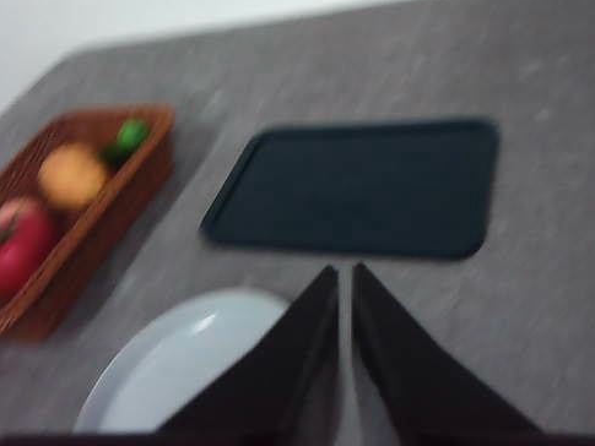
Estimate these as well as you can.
Suppose the pale grey plate @ [173, 360] moved straight down the image without any sideways drift. Would it end up in the left half of the frame?
Yes.
Measuring x from the photo's centre, increasing to the right, is the pale grey plate @ [173, 360]'s horizontal error negative or positive?
Negative.
